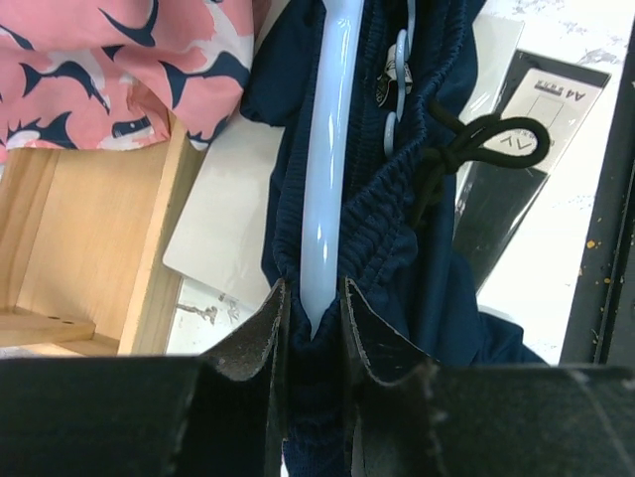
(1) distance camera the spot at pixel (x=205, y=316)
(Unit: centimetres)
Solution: Its depth is about 39.8 centimetres.
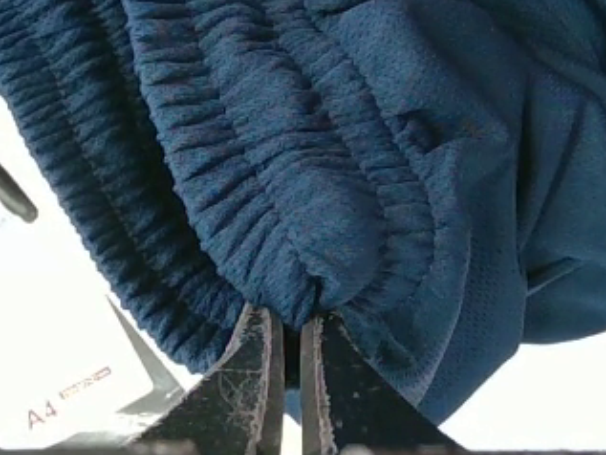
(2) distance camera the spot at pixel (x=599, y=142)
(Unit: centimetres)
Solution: Its depth is about 17.7 centimetres.
